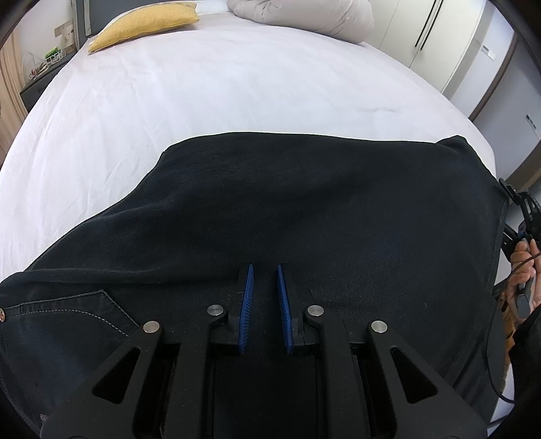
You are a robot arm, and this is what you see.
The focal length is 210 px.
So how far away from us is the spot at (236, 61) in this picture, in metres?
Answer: 0.35 m
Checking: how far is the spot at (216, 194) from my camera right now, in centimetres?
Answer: 15 cm
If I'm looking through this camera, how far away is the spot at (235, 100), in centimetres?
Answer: 26 cm
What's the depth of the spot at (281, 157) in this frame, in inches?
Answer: 6 in
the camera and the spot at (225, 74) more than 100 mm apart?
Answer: yep
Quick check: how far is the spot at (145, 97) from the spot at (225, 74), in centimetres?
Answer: 15 cm
